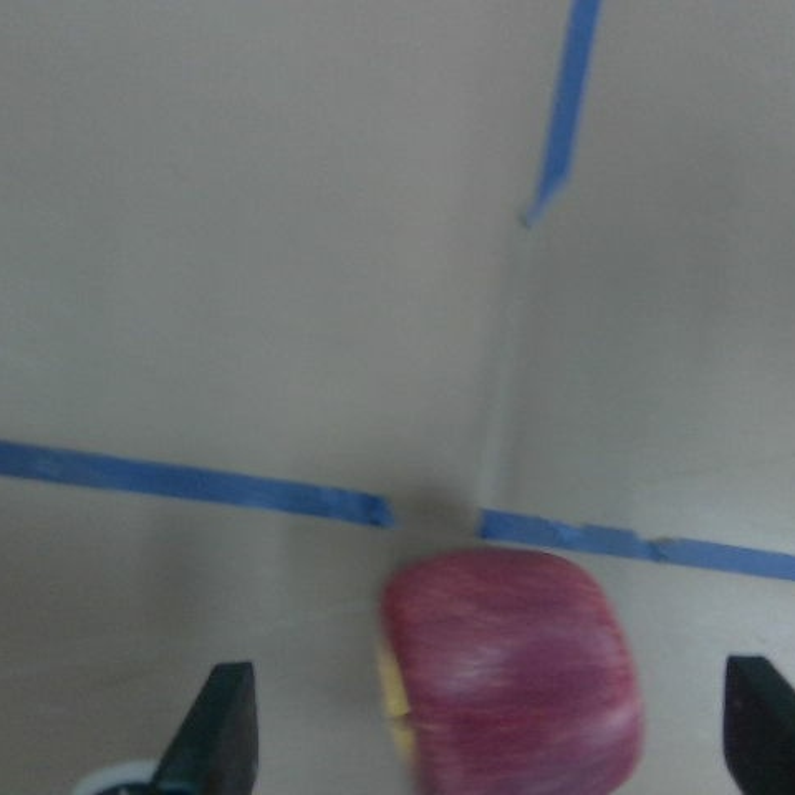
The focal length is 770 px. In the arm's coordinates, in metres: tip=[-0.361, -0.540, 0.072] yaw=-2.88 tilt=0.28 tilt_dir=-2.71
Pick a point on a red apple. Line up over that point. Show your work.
Red apple: pixel (507, 641)
Where the gripper would land: (396, 570)
Error right in the image ≈ 0.023 m
Error up in the image ≈ -0.012 m
Image right, in the arm's axes = (cos(yaw), sin(yaw)) = (cos(-2.88), sin(-2.88)) = (-0.966, -0.259)
Image up, in the arm's axes = (-sin(yaw), cos(yaw)) = (0.259, -0.966)
Move = error right × image right + error up × image up = 0.023 × (-0.966, -0.259) + (-0.012) × (0.259, -0.966) = (-0.025, 0.006) m
Goal = tip + move = (-0.361, -0.540) + (-0.025, 0.006) = (-0.386, -0.534) m
Distance to move = √((-0.025)² + 0.006²) = 0.026 m
Lined up already (within 0.02 m)? 0.026 ≥ 0.02, so no
